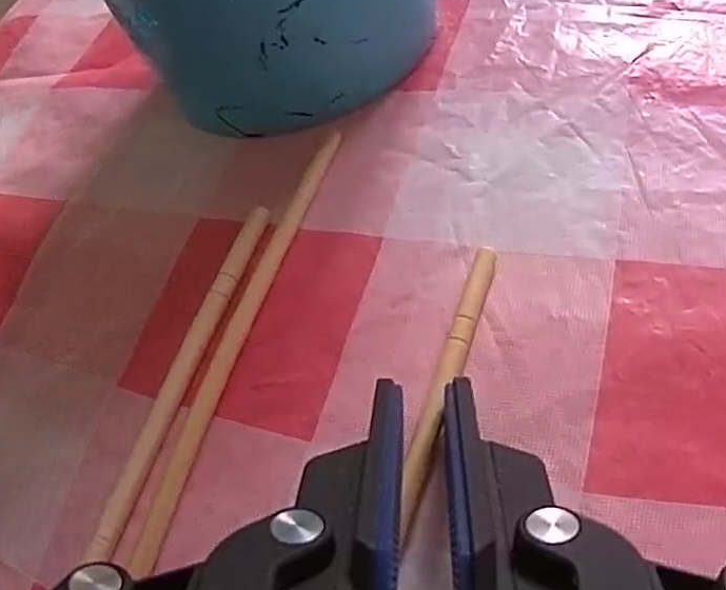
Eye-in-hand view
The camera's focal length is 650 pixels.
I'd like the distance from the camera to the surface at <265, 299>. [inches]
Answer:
The surface at <265, 299> sits about 6.3 inches away.
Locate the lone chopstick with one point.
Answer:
<464, 319>
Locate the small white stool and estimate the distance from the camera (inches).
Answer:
I can't spot any small white stool.
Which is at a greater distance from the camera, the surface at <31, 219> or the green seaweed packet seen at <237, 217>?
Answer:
I'd need a view that shows the green seaweed packet, and this one doesn't.
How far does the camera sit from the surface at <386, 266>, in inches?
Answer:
About 6.2 inches from the camera.
